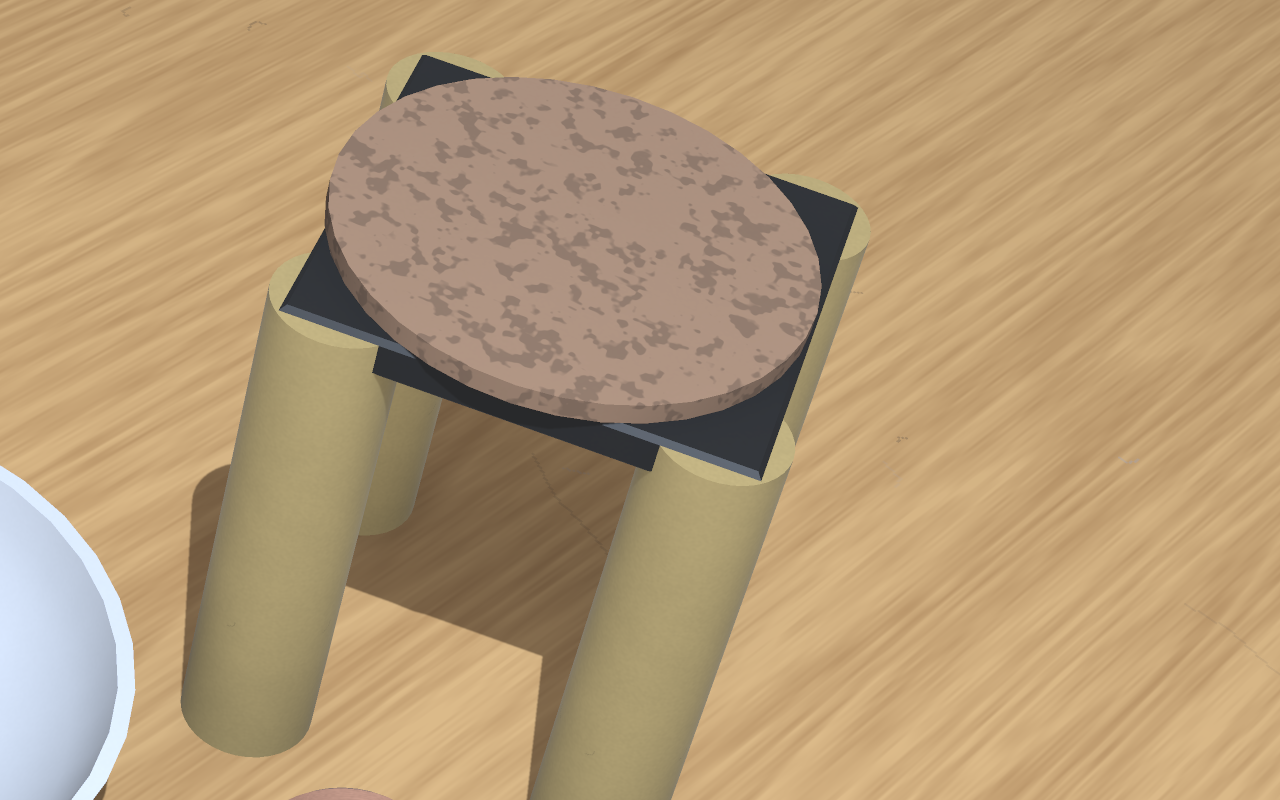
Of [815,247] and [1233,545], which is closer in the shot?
[815,247]

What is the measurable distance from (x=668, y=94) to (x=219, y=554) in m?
0.244

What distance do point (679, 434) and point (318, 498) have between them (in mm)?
66

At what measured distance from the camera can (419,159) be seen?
23.62 inches

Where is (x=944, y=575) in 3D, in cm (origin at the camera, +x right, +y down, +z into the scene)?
(6.3, 3.6, 71.2)

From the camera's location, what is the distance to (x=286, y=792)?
0.627 meters

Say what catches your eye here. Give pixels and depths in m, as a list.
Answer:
- coaster (572, 250): 0.591 m

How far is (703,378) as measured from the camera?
22.60 inches

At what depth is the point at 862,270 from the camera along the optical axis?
78.2cm

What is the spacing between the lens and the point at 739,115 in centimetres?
81.6

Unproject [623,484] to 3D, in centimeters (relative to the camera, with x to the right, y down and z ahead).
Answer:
(-0.3, 1.7, 71.0)

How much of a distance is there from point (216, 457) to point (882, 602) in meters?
0.137

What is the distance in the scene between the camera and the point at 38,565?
62.1 centimetres

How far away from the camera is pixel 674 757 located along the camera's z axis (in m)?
0.611

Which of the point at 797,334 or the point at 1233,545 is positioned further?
the point at 1233,545

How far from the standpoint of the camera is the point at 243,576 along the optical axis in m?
0.604

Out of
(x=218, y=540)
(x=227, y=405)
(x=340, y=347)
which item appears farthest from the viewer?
(x=227, y=405)

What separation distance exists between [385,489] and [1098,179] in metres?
0.234
